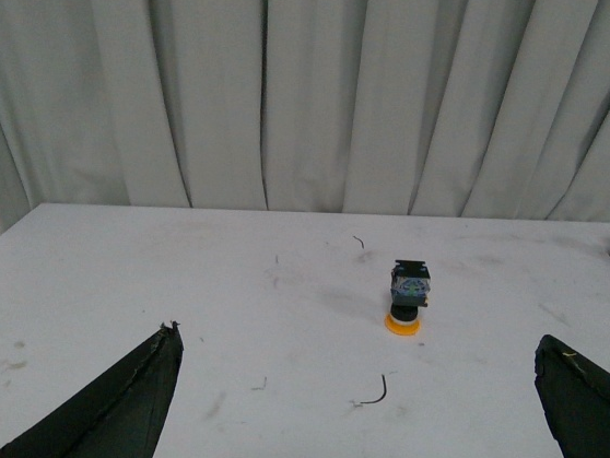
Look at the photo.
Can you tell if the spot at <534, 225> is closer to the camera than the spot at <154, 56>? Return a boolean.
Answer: false
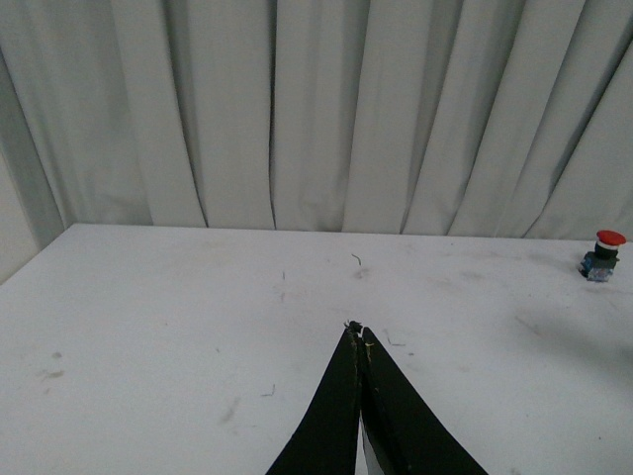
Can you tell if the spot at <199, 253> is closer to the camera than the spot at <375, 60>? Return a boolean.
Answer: false
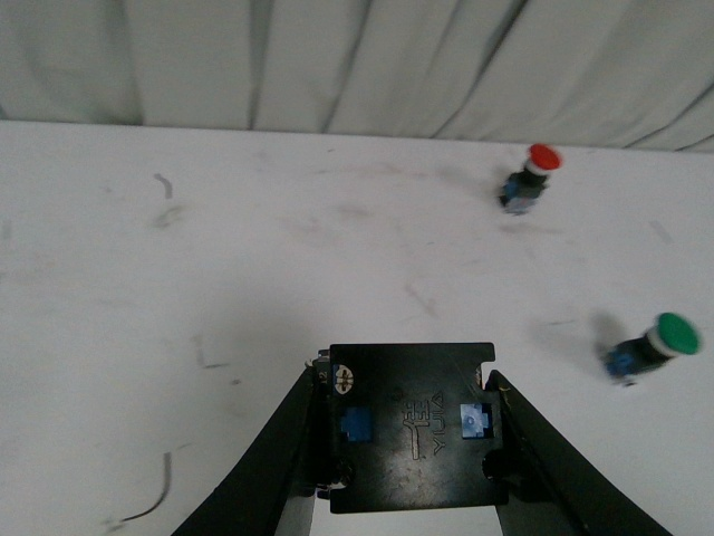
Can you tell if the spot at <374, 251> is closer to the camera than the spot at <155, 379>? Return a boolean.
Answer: false
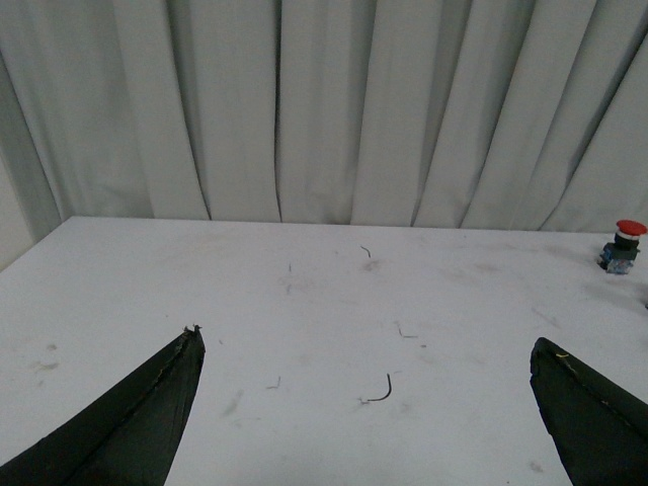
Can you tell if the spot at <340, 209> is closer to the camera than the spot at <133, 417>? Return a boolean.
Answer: false
